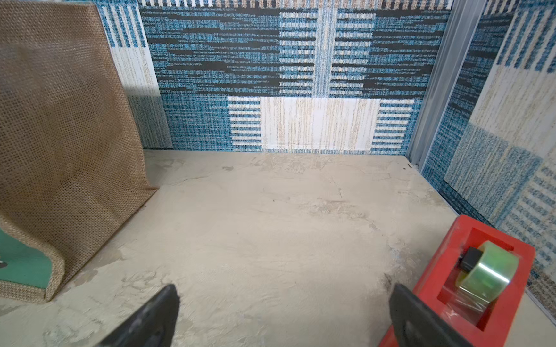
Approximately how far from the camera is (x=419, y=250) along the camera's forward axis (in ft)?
0.864

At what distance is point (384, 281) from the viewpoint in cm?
23.1

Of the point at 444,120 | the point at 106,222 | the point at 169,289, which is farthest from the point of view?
the point at 444,120

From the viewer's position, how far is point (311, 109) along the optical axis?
1.535 ft

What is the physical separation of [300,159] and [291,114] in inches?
3.90

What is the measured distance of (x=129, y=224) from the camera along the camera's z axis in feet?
0.990

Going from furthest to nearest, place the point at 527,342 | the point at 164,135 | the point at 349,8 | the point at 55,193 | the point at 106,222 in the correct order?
the point at 164,135, the point at 349,8, the point at 106,222, the point at 55,193, the point at 527,342

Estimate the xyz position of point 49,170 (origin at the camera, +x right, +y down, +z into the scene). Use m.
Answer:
(-0.233, -0.002, 0.229)

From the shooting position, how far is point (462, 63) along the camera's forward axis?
0.375 m

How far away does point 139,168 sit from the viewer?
33.4cm

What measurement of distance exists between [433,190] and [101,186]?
0.500m

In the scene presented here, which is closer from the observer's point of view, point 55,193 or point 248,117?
point 55,193

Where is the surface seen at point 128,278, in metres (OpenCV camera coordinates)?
(-0.161, 0.106, 0.237)

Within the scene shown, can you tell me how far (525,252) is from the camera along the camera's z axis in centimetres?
17.6

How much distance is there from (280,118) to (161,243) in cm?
32.2

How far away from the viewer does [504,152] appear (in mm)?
298

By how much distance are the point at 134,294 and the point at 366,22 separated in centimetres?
50.8

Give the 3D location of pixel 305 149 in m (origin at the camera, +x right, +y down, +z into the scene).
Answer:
(0.065, -0.052, 0.511)

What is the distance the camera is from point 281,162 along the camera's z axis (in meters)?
0.441

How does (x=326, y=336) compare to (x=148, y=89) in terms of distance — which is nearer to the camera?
(x=326, y=336)

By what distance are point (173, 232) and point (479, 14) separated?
1.838 feet

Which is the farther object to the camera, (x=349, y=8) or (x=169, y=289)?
(x=349, y=8)

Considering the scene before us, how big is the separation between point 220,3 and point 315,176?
0.334 meters
